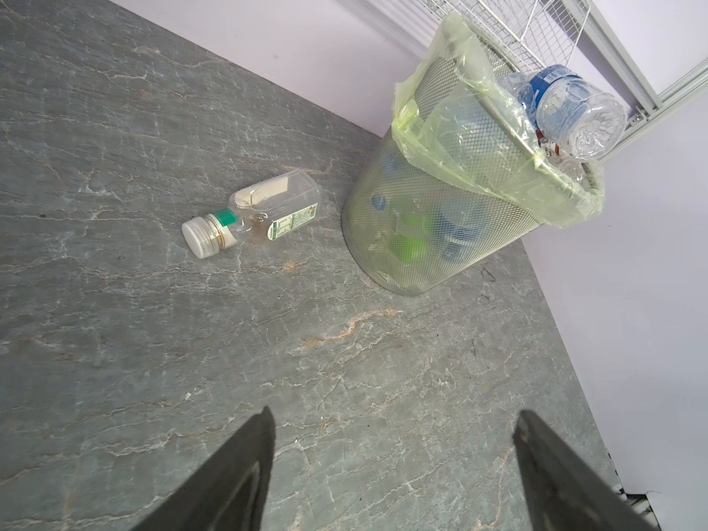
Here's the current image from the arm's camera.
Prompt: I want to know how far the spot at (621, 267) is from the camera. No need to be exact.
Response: Around 67 cm.

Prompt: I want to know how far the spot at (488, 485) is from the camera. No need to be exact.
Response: Around 41 cm.

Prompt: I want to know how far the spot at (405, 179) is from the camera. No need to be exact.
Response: Around 34 cm.

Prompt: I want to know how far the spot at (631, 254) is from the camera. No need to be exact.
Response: Around 65 cm.

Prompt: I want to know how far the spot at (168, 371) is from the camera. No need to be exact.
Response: Around 30 cm.

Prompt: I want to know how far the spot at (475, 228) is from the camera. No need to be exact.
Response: Around 33 cm.

